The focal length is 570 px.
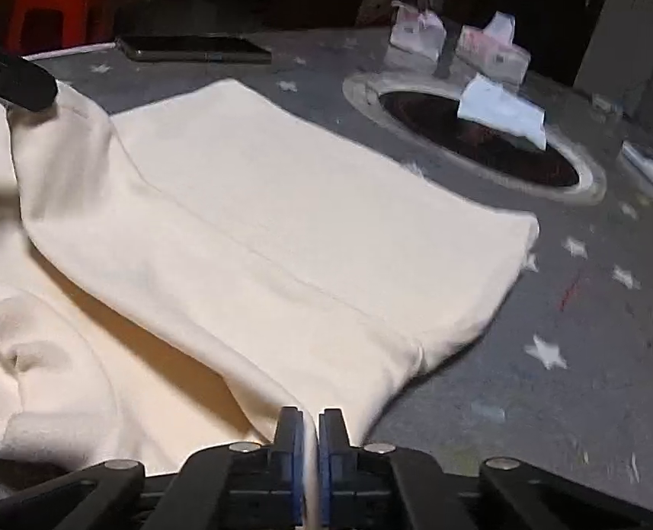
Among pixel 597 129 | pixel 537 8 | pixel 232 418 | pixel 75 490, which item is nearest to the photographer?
pixel 75 490

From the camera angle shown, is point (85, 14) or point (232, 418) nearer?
point (232, 418)

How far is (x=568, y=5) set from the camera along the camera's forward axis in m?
4.167

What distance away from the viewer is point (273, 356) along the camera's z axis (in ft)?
0.710

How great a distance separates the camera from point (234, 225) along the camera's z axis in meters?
0.298

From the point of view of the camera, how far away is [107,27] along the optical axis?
78.14 inches

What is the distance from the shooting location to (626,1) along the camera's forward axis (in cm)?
389.7

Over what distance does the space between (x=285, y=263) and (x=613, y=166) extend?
55.8 cm

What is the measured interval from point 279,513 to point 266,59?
1.891 feet

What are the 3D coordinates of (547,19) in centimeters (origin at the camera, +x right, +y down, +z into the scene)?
(190.3, -211.5, 428.6)

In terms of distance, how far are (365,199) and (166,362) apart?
7.60 inches

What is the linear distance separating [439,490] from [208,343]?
122 mm

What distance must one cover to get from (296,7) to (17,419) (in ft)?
13.404

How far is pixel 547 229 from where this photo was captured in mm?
422

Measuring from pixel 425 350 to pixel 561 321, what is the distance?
11.9 centimetres

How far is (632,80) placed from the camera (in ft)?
13.469

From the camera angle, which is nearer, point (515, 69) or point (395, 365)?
point (395, 365)

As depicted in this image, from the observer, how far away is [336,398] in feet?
0.672

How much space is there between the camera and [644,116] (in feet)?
13.437

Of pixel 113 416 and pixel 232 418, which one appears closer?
pixel 113 416

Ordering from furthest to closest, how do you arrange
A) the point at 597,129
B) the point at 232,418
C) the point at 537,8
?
the point at 537,8 > the point at 597,129 > the point at 232,418

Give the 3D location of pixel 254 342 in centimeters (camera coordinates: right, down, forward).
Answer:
(-2.8, 3.0, 22.1)

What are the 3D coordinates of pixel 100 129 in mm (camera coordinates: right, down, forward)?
(-109, -67, 255)
